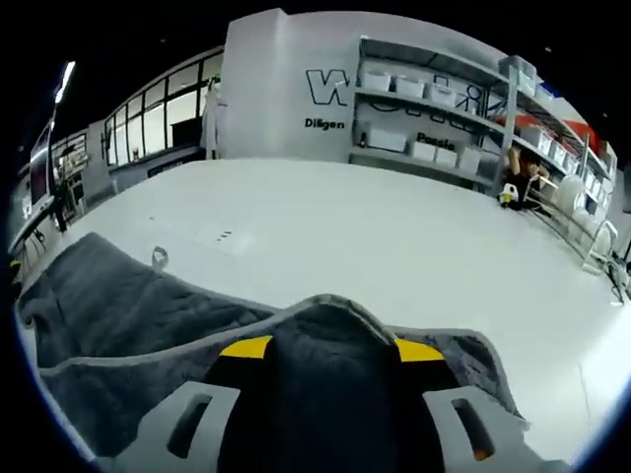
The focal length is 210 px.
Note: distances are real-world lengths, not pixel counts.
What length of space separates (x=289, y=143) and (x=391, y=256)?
2400 mm

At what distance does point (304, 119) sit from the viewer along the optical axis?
2.082 meters

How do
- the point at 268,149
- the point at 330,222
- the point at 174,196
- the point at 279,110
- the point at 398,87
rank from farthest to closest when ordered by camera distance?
the point at 268,149 → the point at 279,110 → the point at 398,87 → the point at 174,196 → the point at 330,222

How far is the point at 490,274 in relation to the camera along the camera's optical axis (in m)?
0.222

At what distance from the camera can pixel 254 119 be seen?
2036 mm

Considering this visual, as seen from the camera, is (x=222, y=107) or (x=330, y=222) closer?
(x=330, y=222)

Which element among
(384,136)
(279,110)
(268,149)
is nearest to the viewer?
(384,136)

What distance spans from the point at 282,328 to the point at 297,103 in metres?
2.529

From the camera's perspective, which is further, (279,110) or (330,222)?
(279,110)

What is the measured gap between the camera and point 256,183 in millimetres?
475

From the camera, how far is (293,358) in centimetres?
9.6

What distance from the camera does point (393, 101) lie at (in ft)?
5.894

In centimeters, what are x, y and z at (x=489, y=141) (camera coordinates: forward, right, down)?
(165.6, 191.9, -123.3)

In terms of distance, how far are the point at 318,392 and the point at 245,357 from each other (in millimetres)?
39

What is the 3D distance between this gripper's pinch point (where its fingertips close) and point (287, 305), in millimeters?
64

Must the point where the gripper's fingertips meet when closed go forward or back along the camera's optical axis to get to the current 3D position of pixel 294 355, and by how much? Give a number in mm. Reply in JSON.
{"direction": "back", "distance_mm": 21}

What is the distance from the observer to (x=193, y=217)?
0.310 metres

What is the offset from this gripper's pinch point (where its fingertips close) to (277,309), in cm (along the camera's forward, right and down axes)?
(3.7, -5.2, -0.2)

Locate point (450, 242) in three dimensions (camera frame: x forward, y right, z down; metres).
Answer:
(0.286, 0.193, -0.005)

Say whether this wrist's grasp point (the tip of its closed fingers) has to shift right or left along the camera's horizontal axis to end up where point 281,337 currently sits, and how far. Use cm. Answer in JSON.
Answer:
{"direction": "left", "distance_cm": 3.6}

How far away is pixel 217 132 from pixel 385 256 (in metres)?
2.574

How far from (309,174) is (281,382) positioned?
1.804 feet

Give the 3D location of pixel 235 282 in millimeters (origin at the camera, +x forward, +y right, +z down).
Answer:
(191, -90, 36)

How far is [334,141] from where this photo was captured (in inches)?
85.68

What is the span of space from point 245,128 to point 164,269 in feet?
8.209

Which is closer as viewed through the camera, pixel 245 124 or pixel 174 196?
pixel 174 196

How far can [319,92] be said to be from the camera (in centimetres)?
188.8
